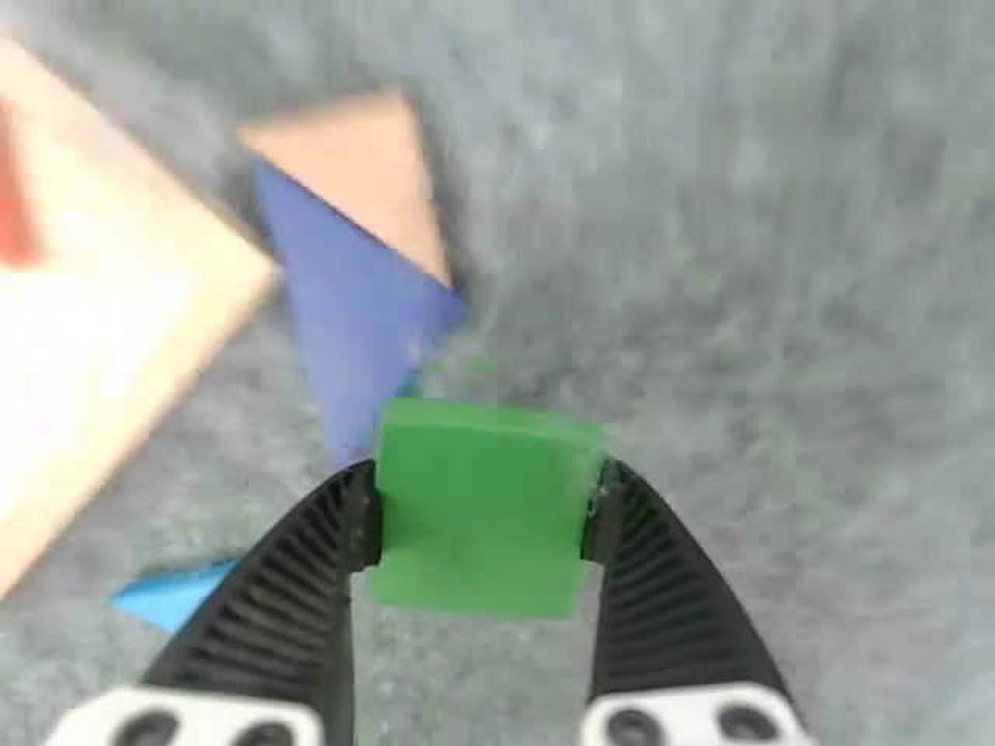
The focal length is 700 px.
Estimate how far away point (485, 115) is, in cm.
14.8
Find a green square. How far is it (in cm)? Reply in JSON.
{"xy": [481, 505], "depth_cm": 12.3}
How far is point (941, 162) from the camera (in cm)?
14.9
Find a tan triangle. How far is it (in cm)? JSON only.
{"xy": [359, 163], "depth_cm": 14.7}
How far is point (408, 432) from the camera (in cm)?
11.9
